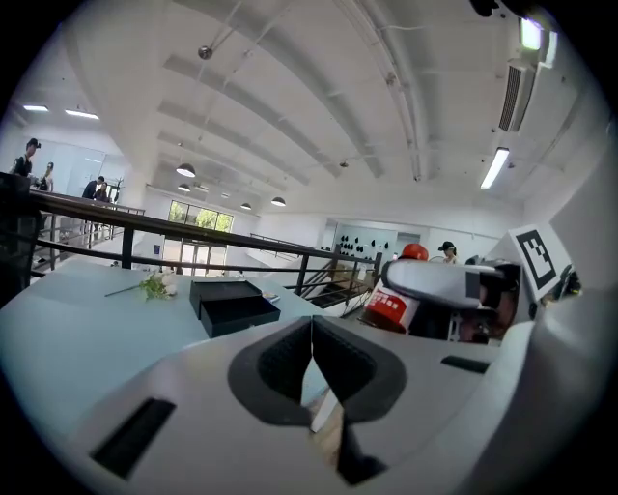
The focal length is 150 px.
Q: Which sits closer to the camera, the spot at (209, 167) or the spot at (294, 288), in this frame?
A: the spot at (294, 288)
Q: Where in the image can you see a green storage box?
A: This photo doesn't show any green storage box.
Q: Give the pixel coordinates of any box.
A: (232, 307)
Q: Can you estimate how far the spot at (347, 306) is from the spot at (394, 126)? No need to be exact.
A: 354 cm
